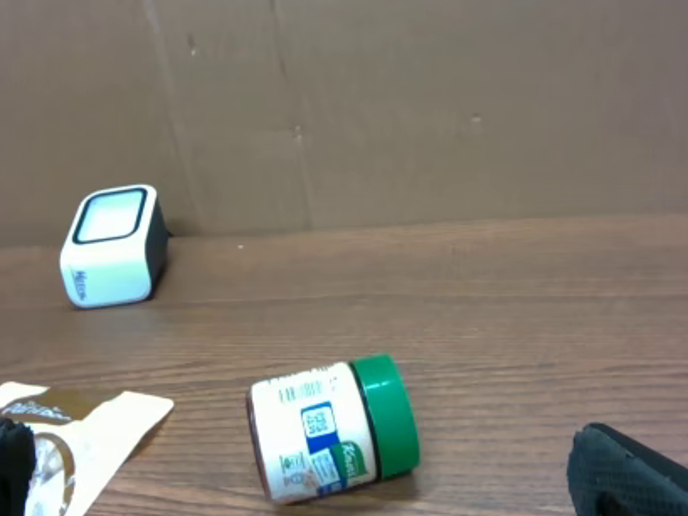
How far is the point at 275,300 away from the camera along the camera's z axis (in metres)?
0.517

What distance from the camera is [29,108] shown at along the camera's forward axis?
25.79 inches

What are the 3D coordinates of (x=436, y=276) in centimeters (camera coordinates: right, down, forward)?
(8.6, 1.7, 51.9)

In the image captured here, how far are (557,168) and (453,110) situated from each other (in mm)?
125

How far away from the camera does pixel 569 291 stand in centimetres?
46.7

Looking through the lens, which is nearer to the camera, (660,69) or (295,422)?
(295,422)

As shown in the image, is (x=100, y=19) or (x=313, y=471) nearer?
(x=313, y=471)

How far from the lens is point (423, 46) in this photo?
543 mm

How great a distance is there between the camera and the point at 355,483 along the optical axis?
29.7 centimetres

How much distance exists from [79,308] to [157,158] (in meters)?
0.208

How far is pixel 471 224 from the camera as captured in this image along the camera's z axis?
0.612 meters

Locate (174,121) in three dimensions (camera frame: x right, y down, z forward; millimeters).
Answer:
(-200, -160, 627)

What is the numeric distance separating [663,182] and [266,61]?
0.427 meters

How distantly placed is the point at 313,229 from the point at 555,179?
0.897 ft

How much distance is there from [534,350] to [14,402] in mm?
404

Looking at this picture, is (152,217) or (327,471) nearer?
(327,471)

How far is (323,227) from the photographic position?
25.84 inches

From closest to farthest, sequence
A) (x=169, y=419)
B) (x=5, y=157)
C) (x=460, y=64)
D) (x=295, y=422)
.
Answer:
(x=295, y=422) → (x=169, y=419) → (x=460, y=64) → (x=5, y=157)

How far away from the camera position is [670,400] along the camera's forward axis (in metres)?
0.345

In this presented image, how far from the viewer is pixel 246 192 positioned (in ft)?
2.141

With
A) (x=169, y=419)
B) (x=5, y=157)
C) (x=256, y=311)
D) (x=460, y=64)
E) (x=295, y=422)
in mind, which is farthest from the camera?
(x=5, y=157)

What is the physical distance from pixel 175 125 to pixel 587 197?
1.524ft

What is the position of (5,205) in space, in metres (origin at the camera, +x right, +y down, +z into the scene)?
(-0.475, -0.073, 0.735)
